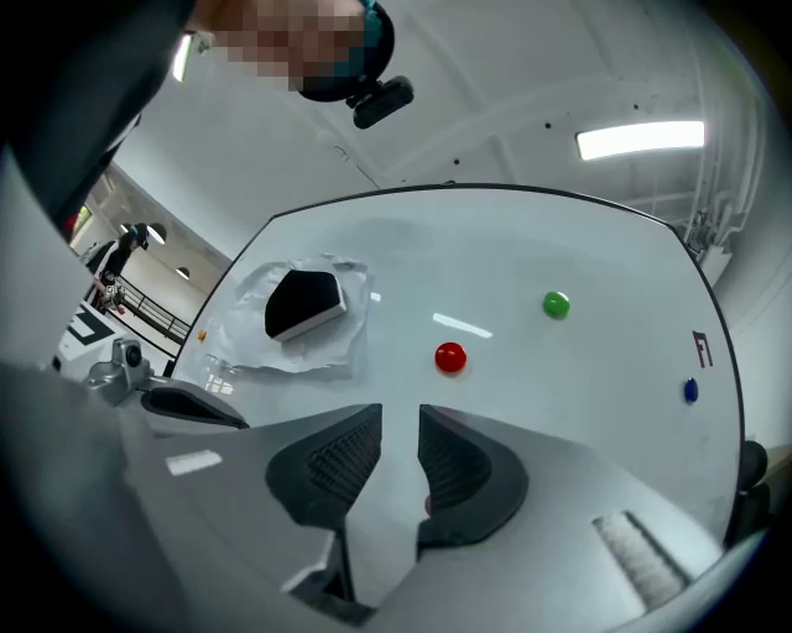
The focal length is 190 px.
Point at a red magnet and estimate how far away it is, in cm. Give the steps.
Position in the image: (449, 356)
Edges: (434, 357), (465, 357)
Size in pixels = 465 - 434 = 31 px
Actual size ≈ 2.9 cm
Distance from the camera = focal length · actual size / size in pixels = 190 · 2.9 / 31 = 17.8 cm
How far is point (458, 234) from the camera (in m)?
0.266
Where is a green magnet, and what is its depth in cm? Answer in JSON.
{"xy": [557, 302], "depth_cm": 16.8}
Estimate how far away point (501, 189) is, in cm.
31.0
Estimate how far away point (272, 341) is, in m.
0.242
